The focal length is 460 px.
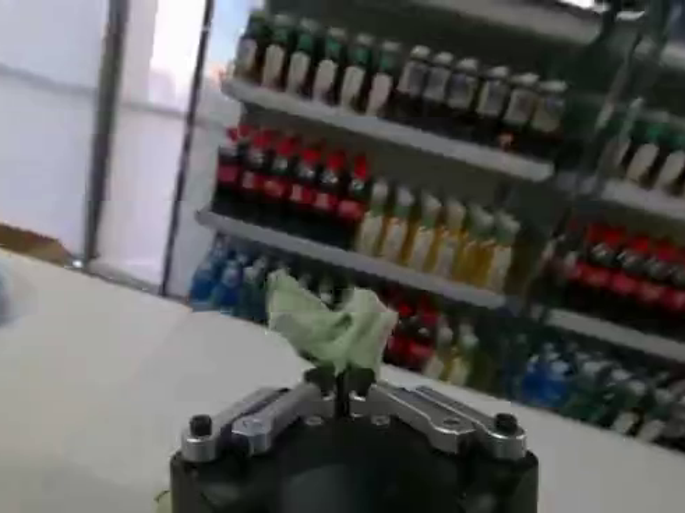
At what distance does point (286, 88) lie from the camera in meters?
1.24

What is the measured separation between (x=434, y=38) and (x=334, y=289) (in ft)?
2.66

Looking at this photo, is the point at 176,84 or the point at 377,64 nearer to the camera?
the point at 377,64

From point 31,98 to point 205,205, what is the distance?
1.23 m

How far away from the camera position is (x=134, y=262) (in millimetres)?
2016

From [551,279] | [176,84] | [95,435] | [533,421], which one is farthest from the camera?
[176,84]

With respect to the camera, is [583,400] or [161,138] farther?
[161,138]

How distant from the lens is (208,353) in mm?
504

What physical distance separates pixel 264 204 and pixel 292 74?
0.35m

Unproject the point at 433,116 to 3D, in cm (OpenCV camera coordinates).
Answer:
(23.7, -37.1, 124.2)

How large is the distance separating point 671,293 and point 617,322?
0.494 ft

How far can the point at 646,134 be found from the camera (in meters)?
1.22

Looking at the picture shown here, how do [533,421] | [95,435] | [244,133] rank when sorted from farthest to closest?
1. [244,133]
2. [533,421]
3. [95,435]

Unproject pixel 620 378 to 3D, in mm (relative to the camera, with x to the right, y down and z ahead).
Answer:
(774, 342, 1331)

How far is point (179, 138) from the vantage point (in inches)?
73.15

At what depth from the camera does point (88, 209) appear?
1.92 m

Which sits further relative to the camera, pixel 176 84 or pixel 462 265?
pixel 176 84

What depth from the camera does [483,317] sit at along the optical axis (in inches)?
54.35

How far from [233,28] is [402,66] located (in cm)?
63.8

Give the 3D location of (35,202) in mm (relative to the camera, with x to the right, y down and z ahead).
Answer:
(-1392, -244, 1985)

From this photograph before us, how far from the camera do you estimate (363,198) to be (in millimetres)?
1267

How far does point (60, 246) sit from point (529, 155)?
76.64 inches

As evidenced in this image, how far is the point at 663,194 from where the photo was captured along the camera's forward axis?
1.24 metres
